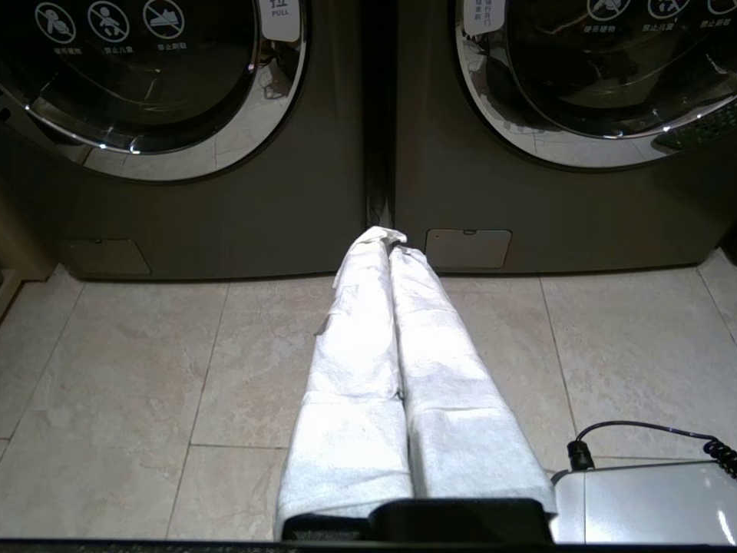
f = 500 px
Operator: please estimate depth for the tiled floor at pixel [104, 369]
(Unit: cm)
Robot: 100.8
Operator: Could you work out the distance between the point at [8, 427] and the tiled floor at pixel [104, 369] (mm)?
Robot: 199
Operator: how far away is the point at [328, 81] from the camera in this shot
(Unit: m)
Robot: 0.759
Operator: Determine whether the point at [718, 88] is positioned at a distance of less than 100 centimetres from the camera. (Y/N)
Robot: Y
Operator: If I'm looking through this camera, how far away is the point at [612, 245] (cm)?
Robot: 105.0
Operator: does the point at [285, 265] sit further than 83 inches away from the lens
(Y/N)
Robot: N
